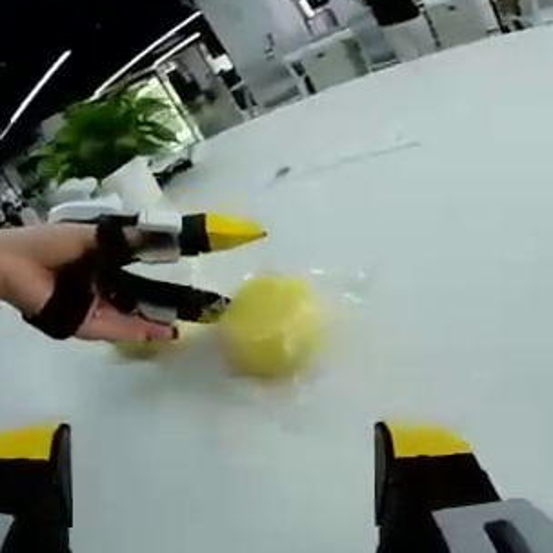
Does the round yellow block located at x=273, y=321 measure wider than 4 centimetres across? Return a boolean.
true

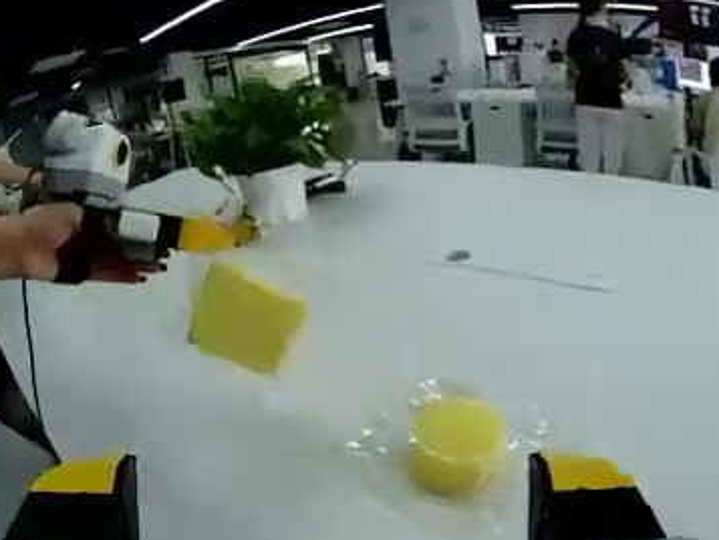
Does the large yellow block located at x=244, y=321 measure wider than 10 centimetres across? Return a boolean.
false

